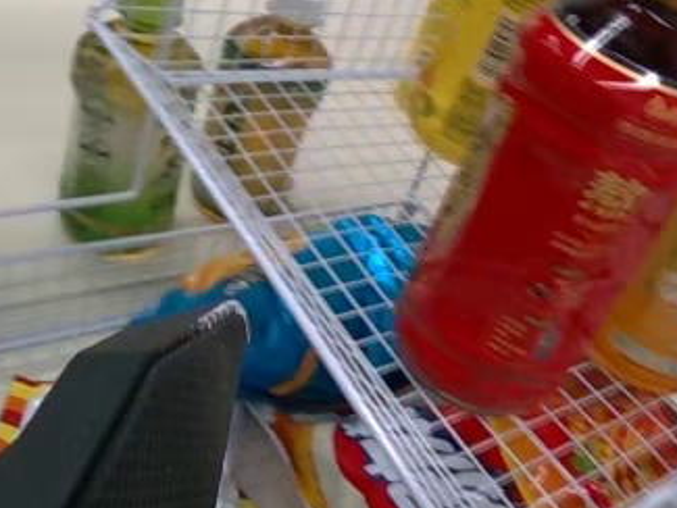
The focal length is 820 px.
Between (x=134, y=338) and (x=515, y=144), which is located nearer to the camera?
(x=134, y=338)

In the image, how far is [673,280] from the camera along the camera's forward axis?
27.3 centimetres

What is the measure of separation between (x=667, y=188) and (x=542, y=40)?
0.052 metres

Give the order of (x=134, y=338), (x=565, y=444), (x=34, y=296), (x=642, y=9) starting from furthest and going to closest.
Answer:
(x=34, y=296)
(x=565, y=444)
(x=642, y=9)
(x=134, y=338)

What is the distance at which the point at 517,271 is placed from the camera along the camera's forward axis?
22.8cm

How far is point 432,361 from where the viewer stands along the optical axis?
261mm

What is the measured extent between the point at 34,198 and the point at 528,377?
35.0cm

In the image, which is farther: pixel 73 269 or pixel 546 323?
pixel 73 269

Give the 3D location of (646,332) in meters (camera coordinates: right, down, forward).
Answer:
(0.114, 0.029, 0.289)

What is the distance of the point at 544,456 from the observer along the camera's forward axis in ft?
0.989

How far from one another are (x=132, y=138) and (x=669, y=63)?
0.988ft

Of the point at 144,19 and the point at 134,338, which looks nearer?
the point at 134,338

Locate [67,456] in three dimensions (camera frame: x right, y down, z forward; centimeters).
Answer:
(-2.1, 1.6, 6.8)

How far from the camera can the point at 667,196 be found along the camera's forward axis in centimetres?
21.0

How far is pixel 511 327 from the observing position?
0.237 metres

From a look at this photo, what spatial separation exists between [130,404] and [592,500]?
0.276 meters

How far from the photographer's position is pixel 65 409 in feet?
0.242

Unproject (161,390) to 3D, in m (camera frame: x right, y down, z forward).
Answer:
(-0.016, 0.012, 0.077)

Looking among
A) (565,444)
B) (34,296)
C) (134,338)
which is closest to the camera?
(134,338)

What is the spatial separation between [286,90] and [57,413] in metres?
0.401

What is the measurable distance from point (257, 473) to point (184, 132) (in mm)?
166

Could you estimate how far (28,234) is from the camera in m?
0.480

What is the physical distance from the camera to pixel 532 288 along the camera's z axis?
22.8cm
